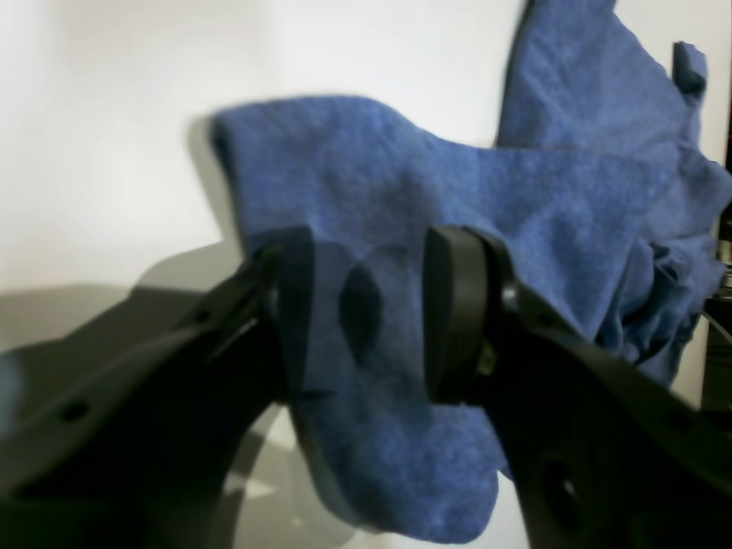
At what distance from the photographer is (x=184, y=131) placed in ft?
0.356

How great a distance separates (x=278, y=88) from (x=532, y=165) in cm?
11.7

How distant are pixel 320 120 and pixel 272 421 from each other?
95mm

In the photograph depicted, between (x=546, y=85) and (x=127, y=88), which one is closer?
(x=127, y=88)

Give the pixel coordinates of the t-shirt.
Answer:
[422,191]

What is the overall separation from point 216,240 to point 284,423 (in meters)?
0.061

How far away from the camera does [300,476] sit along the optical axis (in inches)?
5.35

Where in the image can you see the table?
[41,115]

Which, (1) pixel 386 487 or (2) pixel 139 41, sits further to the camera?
(1) pixel 386 487

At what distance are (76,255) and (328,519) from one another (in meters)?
0.114

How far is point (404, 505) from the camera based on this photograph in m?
0.145

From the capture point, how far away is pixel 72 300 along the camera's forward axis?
0.310 feet

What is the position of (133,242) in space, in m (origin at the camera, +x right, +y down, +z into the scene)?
(-0.056, -0.008, 0.102)

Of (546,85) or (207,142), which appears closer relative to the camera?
(207,142)

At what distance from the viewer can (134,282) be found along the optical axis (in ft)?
0.335

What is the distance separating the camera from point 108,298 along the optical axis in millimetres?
99

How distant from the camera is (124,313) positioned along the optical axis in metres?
0.101

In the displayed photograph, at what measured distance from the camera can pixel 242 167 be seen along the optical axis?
0.387ft

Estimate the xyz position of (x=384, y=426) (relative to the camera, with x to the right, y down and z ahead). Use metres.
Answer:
(0.007, 0.053, 0.144)
